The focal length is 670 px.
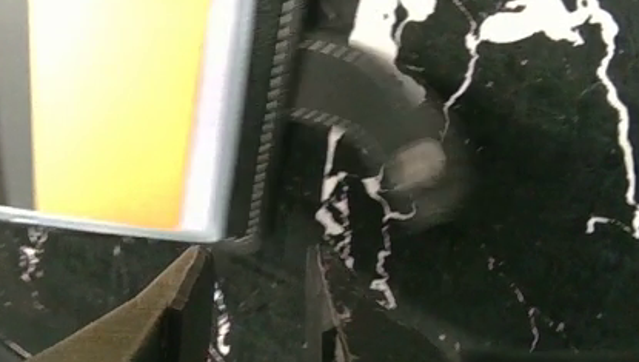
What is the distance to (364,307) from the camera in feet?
0.348

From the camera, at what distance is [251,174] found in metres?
0.158

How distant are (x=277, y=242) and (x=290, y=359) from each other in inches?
1.50

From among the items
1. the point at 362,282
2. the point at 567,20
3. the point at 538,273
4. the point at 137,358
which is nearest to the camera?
the point at 137,358

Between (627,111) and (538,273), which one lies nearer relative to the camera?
(627,111)

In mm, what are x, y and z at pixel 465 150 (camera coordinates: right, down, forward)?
(31, -7, 145)

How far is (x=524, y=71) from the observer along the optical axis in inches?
5.24

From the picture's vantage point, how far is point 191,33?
0.436 feet

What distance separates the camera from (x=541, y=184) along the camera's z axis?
0.140 meters

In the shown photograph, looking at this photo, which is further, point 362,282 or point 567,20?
point 362,282

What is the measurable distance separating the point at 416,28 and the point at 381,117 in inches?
0.78

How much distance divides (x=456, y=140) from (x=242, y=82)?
0.047 meters

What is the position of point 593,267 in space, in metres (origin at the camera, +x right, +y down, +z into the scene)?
(0.057, 0.018, 0.141)

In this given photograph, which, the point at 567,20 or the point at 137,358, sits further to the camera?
the point at 567,20

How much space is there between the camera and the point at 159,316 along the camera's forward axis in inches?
3.91

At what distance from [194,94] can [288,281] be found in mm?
65

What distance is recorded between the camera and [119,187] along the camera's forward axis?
0.501ft

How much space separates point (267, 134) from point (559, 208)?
0.065 meters

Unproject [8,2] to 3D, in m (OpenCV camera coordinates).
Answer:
(-0.061, -0.035, 0.127)

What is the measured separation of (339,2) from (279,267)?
0.074 m

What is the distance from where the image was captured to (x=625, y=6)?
0.121 m

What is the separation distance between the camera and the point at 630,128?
0.128 m

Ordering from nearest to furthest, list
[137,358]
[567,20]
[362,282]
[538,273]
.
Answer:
[137,358], [567,20], [538,273], [362,282]
